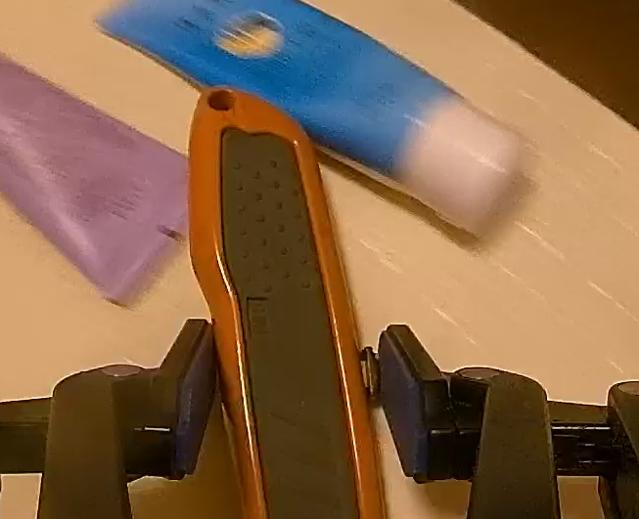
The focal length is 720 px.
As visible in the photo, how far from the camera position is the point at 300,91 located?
0.613 ft

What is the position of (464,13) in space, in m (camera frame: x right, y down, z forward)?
(0.045, -0.075, 0.213)

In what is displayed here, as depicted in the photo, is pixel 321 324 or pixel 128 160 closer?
pixel 321 324

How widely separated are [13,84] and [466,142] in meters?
0.12

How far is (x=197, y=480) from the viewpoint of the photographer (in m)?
0.16

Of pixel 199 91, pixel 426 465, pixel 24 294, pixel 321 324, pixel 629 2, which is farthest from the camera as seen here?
pixel 199 91

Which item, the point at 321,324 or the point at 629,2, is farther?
the point at 629,2

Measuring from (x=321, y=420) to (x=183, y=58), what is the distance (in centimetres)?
12.5

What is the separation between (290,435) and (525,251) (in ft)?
0.28

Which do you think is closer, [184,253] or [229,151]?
[229,151]

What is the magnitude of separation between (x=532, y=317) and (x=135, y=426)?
0.362 feet

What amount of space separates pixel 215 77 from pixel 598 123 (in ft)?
0.36

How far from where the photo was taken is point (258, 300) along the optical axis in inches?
5.36

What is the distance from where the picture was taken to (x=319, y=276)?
0.14 metres

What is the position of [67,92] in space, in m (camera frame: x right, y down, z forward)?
(-0.070, -0.045, 0.191)

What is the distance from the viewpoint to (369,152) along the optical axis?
17.3 centimetres

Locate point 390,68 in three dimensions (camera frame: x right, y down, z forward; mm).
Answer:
(18, -48, 181)

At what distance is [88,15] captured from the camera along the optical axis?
225mm

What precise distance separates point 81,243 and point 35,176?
0.02 m

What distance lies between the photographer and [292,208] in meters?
0.14

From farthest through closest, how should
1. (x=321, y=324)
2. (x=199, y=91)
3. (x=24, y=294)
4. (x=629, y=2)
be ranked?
1. (x=199, y=91)
2. (x=24, y=294)
3. (x=629, y=2)
4. (x=321, y=324)

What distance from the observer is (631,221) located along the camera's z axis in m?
0.18

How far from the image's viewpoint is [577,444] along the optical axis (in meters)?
0.09
